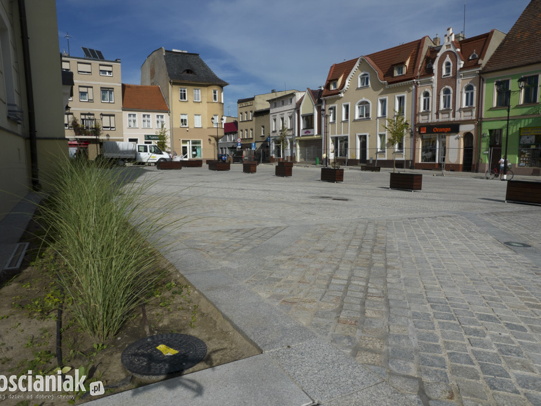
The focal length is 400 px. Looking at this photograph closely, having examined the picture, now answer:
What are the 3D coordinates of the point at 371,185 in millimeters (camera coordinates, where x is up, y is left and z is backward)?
(800, -4616, -18059)

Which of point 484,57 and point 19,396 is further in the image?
point 484,57

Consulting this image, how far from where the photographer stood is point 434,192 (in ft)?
50.5

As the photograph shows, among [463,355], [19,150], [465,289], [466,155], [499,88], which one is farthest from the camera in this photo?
[466,155]

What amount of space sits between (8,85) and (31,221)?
4933 millimetres

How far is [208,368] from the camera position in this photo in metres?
2.58

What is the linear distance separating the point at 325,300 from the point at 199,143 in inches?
2041

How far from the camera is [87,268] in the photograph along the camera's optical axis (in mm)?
3143

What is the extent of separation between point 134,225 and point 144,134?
49.8m

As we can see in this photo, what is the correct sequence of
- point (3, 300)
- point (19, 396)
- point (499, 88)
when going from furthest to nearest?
1. point (499, 88)
2. point (3, 300)
3. point (19, 396)

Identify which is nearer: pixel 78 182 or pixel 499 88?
pixel 78 182

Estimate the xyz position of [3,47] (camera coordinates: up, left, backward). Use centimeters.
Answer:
(385, 663, -1011)

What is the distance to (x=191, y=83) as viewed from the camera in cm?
5217

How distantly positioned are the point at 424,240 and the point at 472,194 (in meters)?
9.52

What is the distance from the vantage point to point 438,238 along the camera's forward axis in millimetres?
6935

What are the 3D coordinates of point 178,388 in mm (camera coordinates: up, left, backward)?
(-1089, 541, -2361)

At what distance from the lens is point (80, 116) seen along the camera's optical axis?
46.2m

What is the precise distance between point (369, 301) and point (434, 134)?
1305 inches

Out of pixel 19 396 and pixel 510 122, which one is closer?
pixel 19 396

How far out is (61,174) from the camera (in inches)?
225

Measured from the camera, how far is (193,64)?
5380 centimetres

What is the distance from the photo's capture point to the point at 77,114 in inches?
1810

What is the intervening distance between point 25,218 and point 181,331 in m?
5.34
